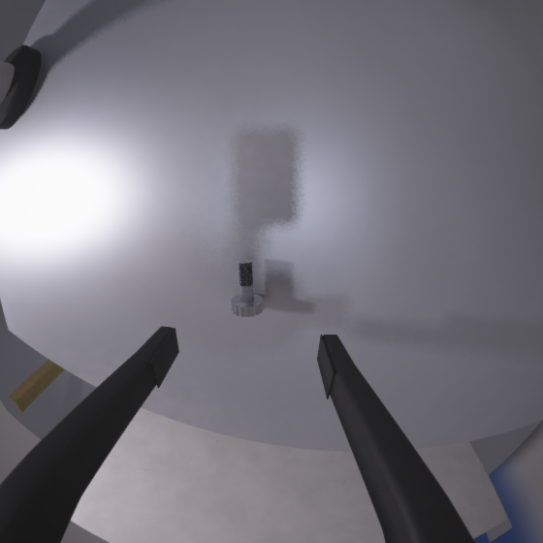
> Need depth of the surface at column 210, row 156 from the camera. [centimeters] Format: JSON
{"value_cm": 12.5}
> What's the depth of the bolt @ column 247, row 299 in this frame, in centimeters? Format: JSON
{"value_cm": 13.6}
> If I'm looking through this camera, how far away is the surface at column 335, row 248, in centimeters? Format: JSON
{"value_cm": 13.8}
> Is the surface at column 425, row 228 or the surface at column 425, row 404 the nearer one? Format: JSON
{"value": "surface at column 425, row 228"}
